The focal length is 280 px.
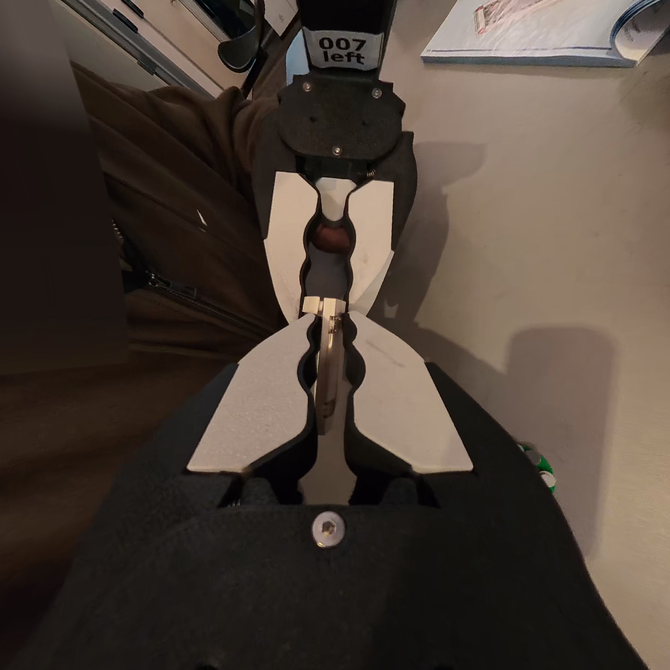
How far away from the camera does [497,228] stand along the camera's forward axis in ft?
0.678

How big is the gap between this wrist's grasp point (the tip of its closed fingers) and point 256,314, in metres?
0.183

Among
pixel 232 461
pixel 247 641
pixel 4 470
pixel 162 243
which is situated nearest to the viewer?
pixel 247 641

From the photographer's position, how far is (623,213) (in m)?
0.161

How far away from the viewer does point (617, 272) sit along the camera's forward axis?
6.18 inches

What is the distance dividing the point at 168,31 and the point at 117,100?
352.3 cm

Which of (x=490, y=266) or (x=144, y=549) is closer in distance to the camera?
(x=144, y=549)

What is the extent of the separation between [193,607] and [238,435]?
0.033 meters

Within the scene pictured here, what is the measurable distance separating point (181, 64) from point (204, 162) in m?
3.197

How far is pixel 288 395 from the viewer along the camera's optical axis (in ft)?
0.271

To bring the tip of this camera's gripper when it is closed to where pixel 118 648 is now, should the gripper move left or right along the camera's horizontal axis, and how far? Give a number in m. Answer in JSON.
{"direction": "left", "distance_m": 0.028}

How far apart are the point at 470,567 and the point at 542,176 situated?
0.793 feet

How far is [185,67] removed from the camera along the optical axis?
244.0cm

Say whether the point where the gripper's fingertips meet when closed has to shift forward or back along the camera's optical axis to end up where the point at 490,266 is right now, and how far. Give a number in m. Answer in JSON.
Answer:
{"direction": "forward", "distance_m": 0.060}

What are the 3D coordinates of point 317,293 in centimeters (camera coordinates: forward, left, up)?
(32.6, 2.0, 4.8)

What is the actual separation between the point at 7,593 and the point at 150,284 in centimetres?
19.5

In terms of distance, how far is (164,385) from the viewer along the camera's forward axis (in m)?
0.218

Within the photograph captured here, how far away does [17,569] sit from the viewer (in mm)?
147

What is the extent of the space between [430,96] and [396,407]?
33.5 centimetres

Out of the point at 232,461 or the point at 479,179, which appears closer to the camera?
the point at 232,461

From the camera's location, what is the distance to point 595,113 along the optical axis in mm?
181

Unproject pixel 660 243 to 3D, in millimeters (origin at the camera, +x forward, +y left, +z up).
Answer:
(148, -172, 48)

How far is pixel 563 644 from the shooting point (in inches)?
1.50

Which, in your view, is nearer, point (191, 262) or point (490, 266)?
point (490, 266)

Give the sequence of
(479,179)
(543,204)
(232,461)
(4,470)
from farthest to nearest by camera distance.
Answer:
1. (479,179)
2. (543,204)
3. (4,470)
4. (232,461)

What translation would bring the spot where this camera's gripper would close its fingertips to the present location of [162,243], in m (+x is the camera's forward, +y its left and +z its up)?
(0.109, 0.154, 0.074)

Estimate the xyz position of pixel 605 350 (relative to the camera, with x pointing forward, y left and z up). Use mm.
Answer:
(153, -147, -8)
